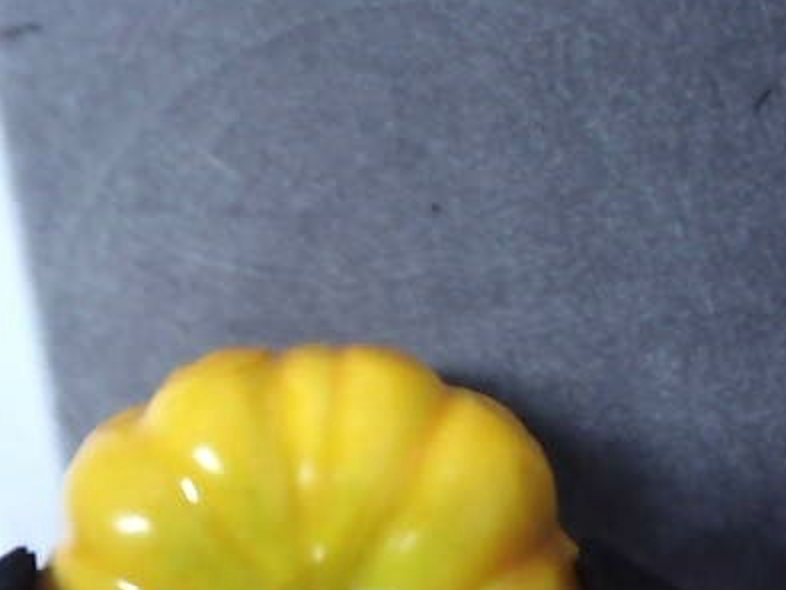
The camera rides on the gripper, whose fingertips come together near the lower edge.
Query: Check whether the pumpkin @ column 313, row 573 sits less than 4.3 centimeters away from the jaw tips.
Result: Yes.
